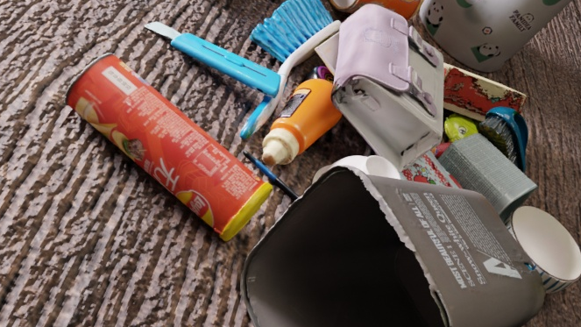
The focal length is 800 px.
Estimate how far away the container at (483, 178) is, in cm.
106.4
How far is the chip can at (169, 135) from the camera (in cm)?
80.4
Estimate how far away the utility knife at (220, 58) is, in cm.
96.5
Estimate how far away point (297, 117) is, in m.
0.925
